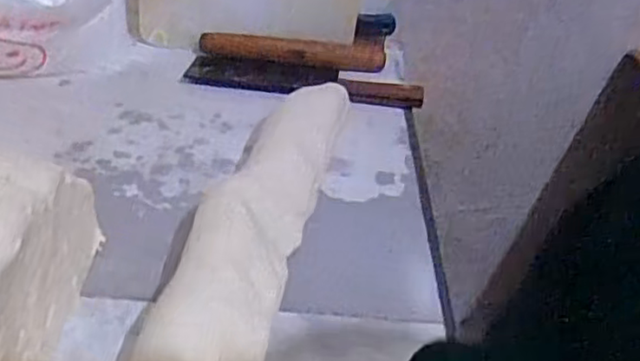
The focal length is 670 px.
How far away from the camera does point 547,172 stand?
3.598 feet

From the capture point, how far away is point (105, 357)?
47.0cm

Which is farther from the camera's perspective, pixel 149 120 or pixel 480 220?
pixel 480 220

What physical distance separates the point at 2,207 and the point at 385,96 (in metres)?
0.50

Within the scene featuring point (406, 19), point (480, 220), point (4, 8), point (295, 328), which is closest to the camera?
point (295, 328)

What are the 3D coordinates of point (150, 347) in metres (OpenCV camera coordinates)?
(-0.106, 0.104, 0.416)

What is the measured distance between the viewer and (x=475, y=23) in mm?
1016

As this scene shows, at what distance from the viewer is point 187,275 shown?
0.47 meters

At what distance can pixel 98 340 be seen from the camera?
48.3 centimetres

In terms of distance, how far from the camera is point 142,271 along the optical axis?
55.2 centimetres

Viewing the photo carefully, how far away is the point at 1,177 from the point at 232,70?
0.42m

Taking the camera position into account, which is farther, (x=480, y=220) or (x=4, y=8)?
(x=480, y=220)

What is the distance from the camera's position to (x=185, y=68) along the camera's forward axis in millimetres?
856

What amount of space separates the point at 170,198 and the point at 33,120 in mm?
201

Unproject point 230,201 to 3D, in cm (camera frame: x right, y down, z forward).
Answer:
(-7.2, 1.7, 53.3)

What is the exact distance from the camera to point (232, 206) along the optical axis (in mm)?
531

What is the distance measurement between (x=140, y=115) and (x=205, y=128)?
0.258 feet

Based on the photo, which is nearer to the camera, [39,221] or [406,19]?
[39,221]

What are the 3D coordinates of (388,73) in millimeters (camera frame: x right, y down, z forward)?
(92, -143, 892)

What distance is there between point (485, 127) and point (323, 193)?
49.4cm

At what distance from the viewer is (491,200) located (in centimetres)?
109.7

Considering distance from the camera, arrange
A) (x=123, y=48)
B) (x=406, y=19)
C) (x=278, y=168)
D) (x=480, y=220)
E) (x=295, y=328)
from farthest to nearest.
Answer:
(x=480, y=220) > (x=406, y=19) > (x=123, y=48) > (x=278, y=168) > (x=295, y=328)

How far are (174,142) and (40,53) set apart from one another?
0.655 ft
